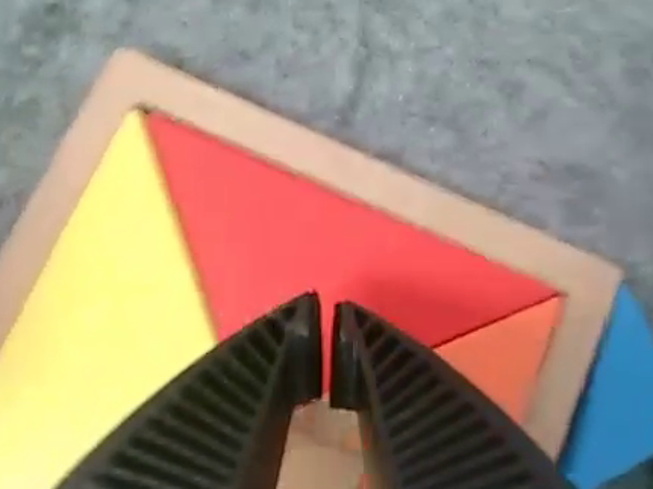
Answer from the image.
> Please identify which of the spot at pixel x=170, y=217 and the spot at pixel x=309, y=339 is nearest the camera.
spot at pixel x=309, y=339
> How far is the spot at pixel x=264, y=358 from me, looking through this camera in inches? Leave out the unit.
4.2
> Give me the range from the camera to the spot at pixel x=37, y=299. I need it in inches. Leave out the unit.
5.7
